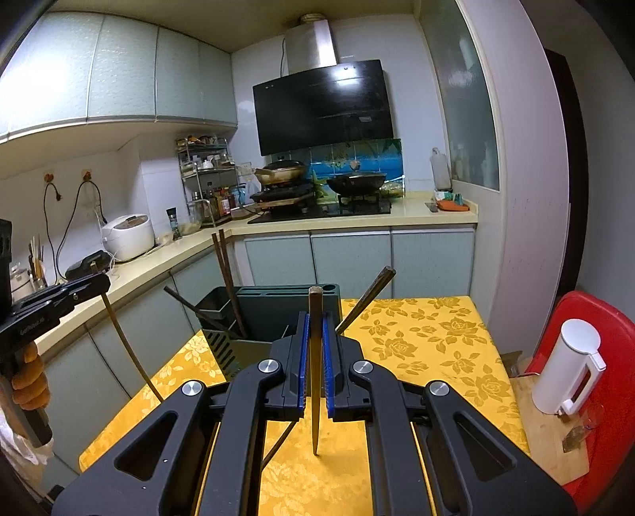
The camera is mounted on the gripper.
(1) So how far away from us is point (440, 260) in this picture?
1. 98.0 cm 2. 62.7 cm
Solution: 1
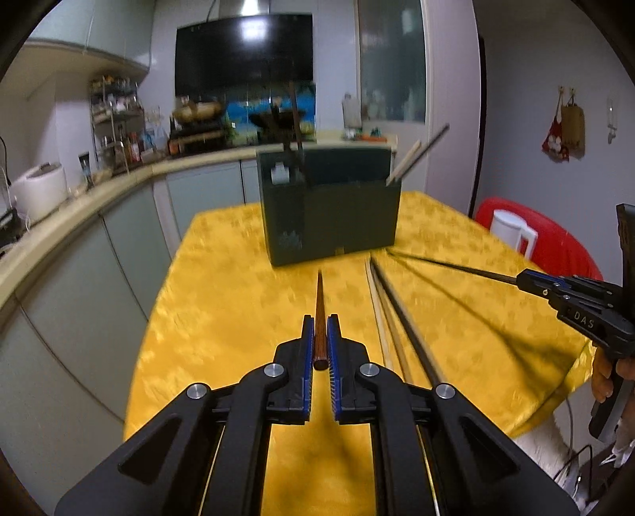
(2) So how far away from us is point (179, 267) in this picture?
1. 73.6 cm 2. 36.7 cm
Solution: 2
